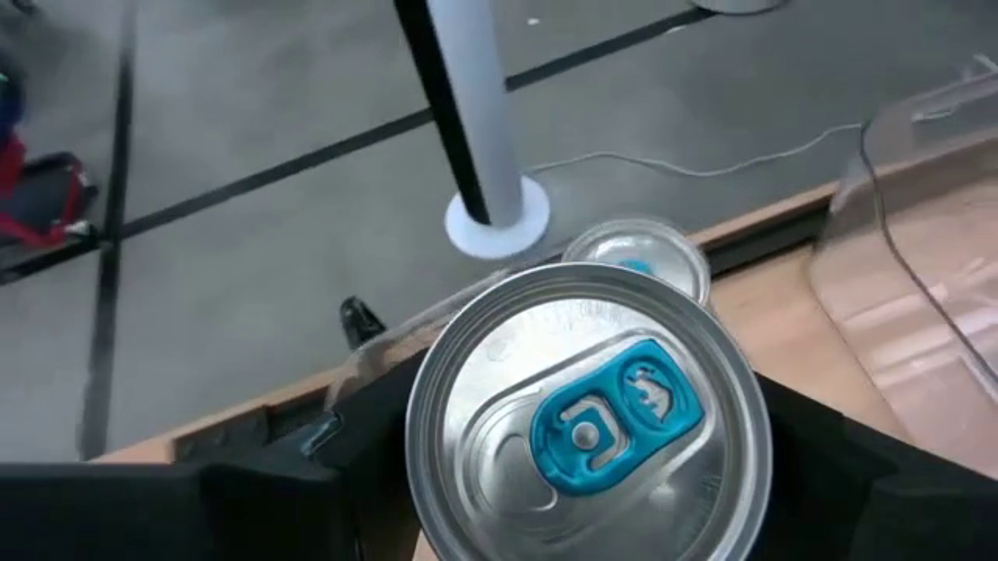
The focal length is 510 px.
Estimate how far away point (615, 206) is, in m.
1.34
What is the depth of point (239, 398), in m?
1.26
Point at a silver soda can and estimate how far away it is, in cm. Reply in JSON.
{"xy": [590, 446], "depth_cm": 7.2}
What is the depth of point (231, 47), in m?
2.04
